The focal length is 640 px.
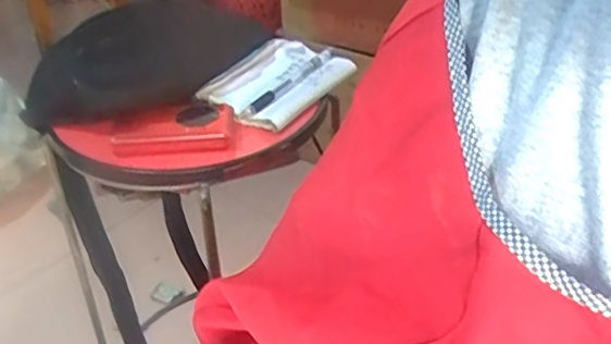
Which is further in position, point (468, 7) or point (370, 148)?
point (370, 148)

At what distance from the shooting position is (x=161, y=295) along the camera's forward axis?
109.7 cm

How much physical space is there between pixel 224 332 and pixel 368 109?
168mm

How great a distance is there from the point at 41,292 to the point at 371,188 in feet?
3.520

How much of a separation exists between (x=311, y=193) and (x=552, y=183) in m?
0.177

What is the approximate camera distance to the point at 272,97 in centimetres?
63.7

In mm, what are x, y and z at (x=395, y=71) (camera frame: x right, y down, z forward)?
(48, -53, 339)

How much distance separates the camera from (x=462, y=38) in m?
0.293

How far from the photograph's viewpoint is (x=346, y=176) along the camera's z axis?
0.358 metres

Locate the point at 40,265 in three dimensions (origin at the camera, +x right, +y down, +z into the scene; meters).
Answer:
(-0.516, 0.181, 1.248)

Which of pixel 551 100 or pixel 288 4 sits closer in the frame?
pixel 551 100

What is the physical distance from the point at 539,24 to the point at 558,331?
4.79 inches

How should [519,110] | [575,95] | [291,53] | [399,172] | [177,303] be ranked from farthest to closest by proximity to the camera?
1. [177,303]
2. [291,53]
3. [399,172]
4. [519,110]
5. [575,95]

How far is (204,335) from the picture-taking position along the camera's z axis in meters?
0.401

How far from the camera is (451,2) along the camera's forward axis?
0.974 ft

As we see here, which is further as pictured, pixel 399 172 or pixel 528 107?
pixel 399 172

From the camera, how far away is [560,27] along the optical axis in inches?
9.93

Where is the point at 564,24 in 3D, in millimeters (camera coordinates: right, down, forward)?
(101, -58, 250)

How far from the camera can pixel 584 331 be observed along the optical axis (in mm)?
238

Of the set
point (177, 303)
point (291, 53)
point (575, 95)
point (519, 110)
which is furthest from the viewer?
point (177, 303)

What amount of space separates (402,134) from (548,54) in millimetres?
85

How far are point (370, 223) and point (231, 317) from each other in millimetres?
116

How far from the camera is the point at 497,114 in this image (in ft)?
0.916
